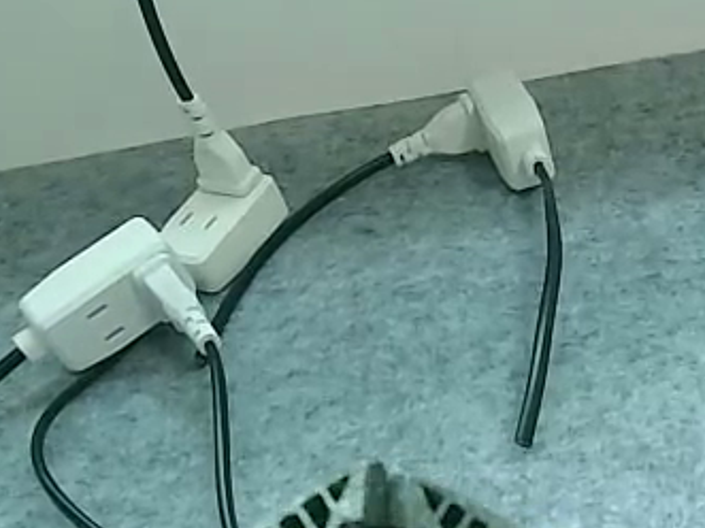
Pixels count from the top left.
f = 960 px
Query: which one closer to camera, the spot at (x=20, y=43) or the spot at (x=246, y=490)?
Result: the spot at (x=246, y=490)
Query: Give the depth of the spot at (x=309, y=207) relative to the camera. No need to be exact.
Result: 38 cm
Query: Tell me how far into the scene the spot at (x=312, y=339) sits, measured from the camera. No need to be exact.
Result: 32 cm
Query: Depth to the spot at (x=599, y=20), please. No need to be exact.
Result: 43 cm
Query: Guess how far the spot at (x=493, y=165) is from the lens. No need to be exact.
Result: 39 cm
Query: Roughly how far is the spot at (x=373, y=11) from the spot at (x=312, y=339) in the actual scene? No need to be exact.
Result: 17 cm
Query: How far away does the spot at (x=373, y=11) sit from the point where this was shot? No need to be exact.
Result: 43 cm
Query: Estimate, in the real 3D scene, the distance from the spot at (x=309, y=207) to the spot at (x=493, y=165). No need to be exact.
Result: 8 cm
